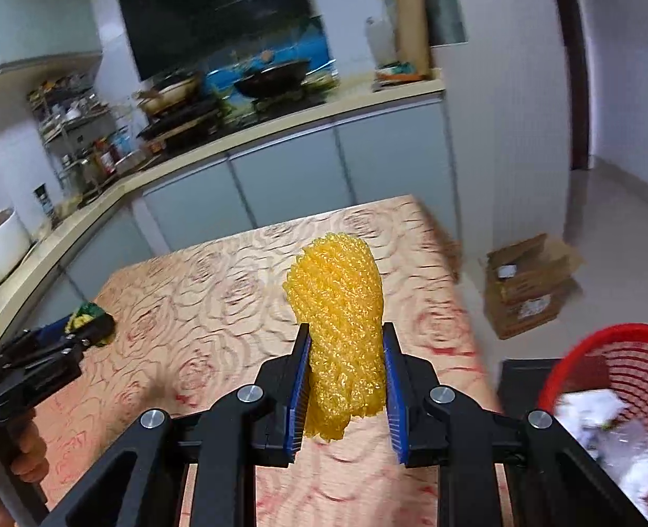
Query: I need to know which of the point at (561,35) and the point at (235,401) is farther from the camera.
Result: the point at (561,35)
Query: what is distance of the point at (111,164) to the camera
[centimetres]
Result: 119.5 centimetres
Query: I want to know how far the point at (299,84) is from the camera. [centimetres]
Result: 112.4 centimetres
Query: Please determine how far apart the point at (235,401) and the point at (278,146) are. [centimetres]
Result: 100.3 centimetres
